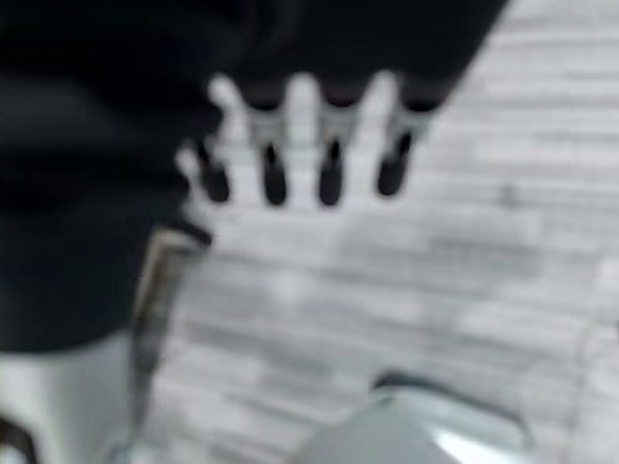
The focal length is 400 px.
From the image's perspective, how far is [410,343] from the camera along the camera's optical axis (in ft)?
1.880

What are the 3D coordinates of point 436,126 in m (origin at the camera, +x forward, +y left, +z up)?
(0.677, -0.208, 0.170)

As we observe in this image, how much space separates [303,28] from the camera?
0.272 ft

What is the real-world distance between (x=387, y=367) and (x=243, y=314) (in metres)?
0.259

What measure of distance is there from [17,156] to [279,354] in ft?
1.979

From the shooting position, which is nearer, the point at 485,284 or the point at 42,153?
the point at 42,153

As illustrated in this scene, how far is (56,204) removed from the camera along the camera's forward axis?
0.074 meters

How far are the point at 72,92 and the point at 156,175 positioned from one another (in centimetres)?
2.2

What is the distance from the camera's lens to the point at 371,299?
615 mm

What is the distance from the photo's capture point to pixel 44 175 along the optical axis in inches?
2.80

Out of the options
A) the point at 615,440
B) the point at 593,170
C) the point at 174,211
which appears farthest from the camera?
the point at 593,170

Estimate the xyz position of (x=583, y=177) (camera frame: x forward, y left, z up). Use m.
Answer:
(0.578, -0.387, 0.076)

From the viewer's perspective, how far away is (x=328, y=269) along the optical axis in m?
0.655

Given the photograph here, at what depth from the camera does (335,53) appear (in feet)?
0.297

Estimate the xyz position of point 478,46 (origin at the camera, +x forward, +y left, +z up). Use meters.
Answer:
(0.095, -0.038, 0.041)

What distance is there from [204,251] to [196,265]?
1.21 inches

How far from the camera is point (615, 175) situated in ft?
1.856

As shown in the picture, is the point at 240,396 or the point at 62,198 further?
the point at 240,396

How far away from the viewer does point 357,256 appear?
0.647 meters

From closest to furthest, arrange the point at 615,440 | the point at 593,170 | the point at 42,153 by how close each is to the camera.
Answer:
the point at 42,153, the point at 615,440, the point at 593,170

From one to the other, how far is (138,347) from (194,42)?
76.5cm

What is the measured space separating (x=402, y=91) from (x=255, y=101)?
40 mm

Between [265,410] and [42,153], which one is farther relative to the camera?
[265,410]
